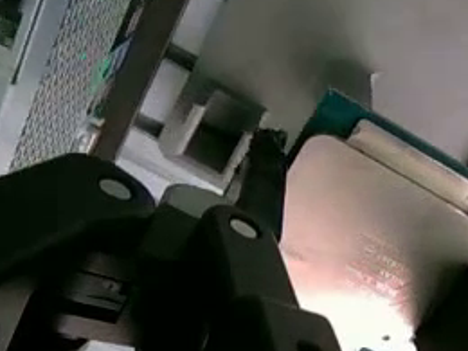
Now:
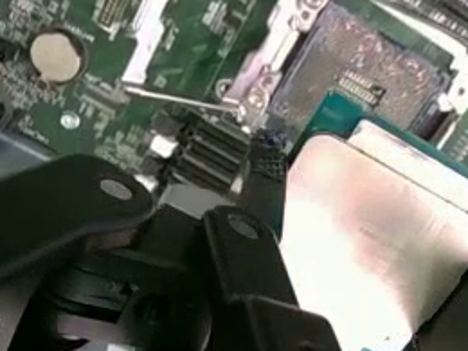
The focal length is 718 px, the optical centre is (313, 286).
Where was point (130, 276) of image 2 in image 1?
on the gripper
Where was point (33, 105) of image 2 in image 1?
out of view
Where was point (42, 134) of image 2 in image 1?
out of view
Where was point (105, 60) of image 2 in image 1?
out of view
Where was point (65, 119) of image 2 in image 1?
out of view
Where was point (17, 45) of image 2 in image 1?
out of view
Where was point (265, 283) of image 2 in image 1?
on the gripper
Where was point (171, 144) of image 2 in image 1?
out of view
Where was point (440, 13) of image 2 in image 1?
out of view
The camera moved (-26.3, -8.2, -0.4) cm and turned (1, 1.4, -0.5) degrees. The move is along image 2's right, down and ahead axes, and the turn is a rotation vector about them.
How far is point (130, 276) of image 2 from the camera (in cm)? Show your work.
Match in image 1: it moves with the camera, so can't triangulate
Estimated depth ≈ 10.1 cm
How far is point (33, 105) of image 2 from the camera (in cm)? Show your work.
Match in image 1: out of view, so can't triangulate
Estimated depth ≈ 30.4 cm
